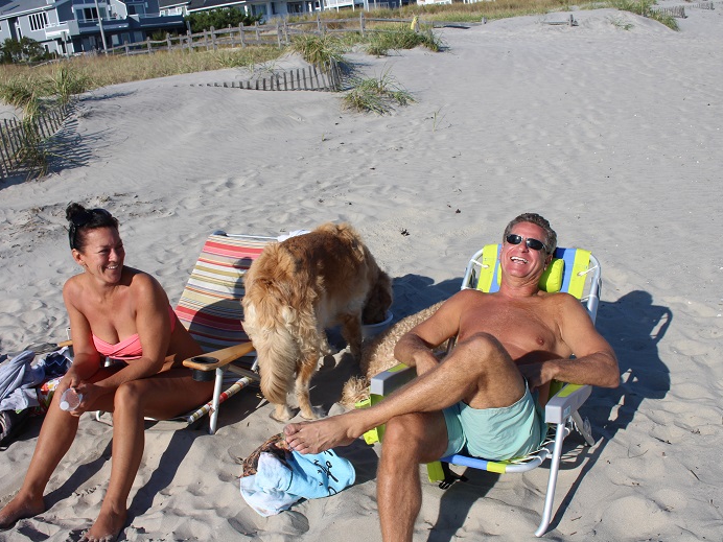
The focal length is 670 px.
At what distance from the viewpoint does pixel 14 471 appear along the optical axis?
3.45 metres

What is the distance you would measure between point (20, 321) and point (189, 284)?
1.54 m

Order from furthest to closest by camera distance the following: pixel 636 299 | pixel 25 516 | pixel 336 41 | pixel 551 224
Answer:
pixel 336 41 → pixel 551 224 → pixel 636 299 → pixel 25 516

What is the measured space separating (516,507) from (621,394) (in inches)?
48.3

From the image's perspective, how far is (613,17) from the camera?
24679 mm

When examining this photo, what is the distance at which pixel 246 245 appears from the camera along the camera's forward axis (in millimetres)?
4708

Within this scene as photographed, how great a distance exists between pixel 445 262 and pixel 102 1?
195ft

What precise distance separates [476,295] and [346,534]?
1.33m

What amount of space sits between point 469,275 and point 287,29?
19.6 m

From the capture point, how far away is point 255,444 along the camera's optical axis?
350cm

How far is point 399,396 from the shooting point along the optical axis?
101 inches

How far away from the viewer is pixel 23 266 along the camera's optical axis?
6336 millimetres

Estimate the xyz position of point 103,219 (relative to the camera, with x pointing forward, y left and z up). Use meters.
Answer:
(3.19, 1.22, 0.24)

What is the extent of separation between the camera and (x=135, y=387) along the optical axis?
124 inches

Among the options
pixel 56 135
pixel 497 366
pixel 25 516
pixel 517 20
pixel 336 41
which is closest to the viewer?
pixel 497 366

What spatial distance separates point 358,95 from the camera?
467 inches

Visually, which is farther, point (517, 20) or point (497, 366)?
point (517, 20)

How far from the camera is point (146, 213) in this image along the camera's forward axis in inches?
301

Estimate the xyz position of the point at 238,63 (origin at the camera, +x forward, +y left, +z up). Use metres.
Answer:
(15.16, 2.78, 4.71)

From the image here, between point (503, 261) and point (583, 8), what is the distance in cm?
3021

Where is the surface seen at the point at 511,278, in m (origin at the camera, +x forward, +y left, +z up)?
(3.32, -0.75, -0.04)

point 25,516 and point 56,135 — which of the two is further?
point 56,135

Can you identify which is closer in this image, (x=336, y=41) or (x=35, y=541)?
(x=35, y=541)
